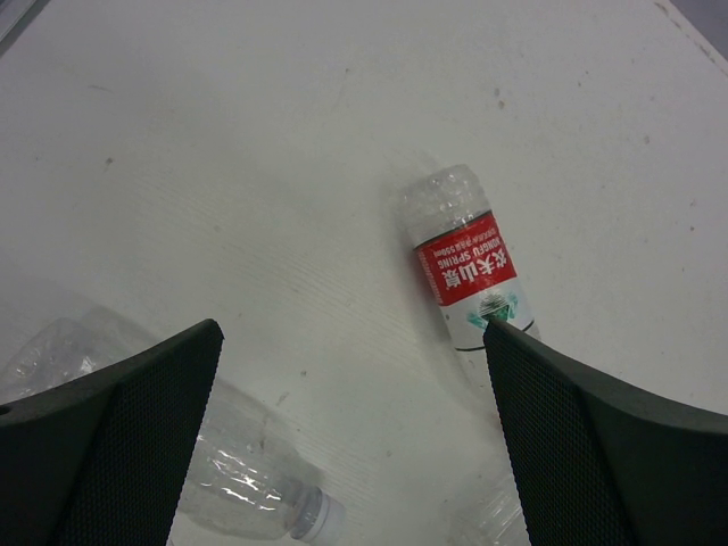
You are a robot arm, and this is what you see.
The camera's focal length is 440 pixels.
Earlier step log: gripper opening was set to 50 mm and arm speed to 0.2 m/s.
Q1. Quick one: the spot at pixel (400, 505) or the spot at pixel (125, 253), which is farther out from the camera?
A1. the spot at pixel (400, 505)

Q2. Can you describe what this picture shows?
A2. Clear plastic bottles, one with a red and white label, lie on a whitish, speckled surface beneath two dark gripper fingers.

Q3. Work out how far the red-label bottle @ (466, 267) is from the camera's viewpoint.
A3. 0.304 metres

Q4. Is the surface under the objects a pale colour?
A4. Yes, it is.

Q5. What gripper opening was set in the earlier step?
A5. 50 mm

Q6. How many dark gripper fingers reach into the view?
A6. Two fingers.

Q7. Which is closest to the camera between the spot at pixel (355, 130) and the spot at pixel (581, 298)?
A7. the spot at pixel (355, 130)

